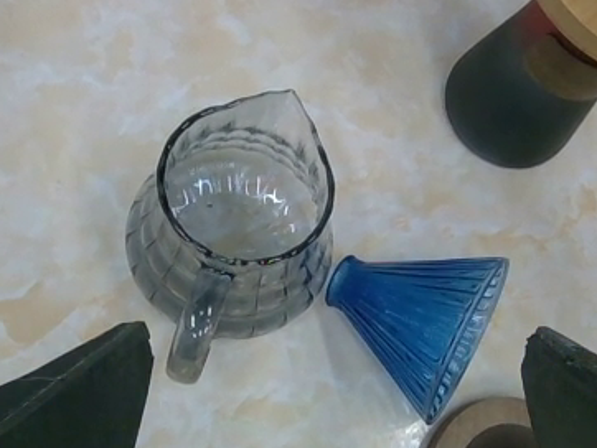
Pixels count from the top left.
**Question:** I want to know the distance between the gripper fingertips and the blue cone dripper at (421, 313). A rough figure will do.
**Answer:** My estimate: 0.17m.

